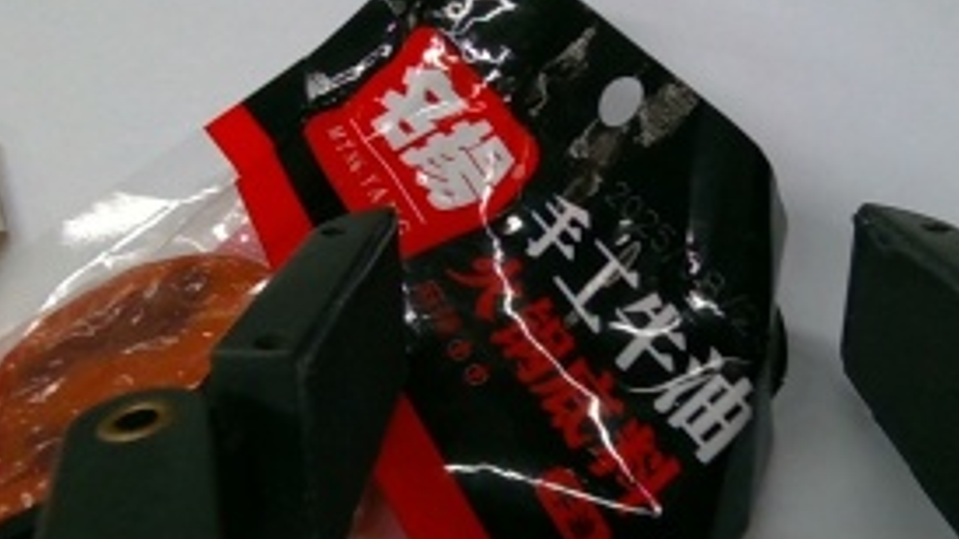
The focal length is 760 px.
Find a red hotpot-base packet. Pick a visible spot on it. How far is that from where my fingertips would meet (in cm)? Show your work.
Where the fingertips would meet: pixel (619, 247), depth ≈ 11.2 cm
Red hotpot-base packet: pixel (481, 113), depth ≈ 12.5 cm
Ahead = object depth − fingertip depth = 12.5 − 11.2 = 1.3 cm
Right of the fingertips ≈ -2.2 cm
Down from the fingertips ≈ -2.1 cm
Straight-line distance = √(ahead² + right² + down²) = √(1.3² + (-2.2)² + (-2.1)²) = 3.3 cm
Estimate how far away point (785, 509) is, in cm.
10.4
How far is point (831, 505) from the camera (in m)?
0.103
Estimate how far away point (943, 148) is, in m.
0.132
